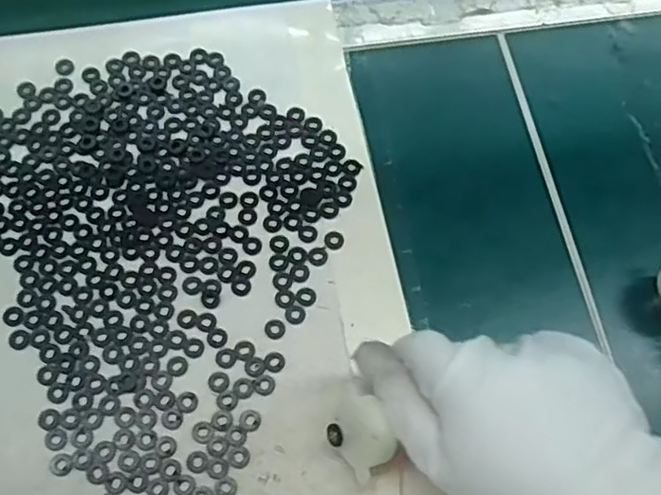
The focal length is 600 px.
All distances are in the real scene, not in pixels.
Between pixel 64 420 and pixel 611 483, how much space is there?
239mm

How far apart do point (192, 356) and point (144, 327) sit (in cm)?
2.9

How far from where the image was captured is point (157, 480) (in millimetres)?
269

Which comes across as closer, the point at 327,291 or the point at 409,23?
the point at 327,291

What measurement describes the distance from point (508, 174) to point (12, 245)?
0.912 ft

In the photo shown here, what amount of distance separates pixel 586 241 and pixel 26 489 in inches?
12.45

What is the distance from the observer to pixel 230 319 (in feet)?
1.01

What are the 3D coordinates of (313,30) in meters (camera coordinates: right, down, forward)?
(-0.013, -0.130, 0.396)

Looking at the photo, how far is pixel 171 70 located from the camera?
374mm

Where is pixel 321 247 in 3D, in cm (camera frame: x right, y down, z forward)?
(-0.6, 0.2, 33.1)

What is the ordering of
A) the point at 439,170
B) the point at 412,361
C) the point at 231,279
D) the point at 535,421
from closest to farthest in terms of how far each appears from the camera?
the point at 535,421 < the point at 412,361 < the point at 231,279 < the point at 439,170

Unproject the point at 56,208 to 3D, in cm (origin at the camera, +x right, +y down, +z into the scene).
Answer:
(-15.1, -2.0, 32.9)

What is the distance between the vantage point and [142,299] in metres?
0.31

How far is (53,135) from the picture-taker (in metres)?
0.35

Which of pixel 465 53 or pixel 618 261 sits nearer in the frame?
pixel 618 261

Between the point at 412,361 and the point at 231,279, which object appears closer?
the point at 412,361

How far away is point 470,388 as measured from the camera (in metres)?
0.24

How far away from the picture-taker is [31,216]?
0.32m

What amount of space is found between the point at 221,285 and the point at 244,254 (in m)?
0.02

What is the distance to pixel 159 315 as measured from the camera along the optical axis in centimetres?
30.7

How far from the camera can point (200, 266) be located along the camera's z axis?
1.050 feet

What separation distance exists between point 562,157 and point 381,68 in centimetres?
11.8

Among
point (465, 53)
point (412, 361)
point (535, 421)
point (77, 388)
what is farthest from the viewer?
point (465, 53)
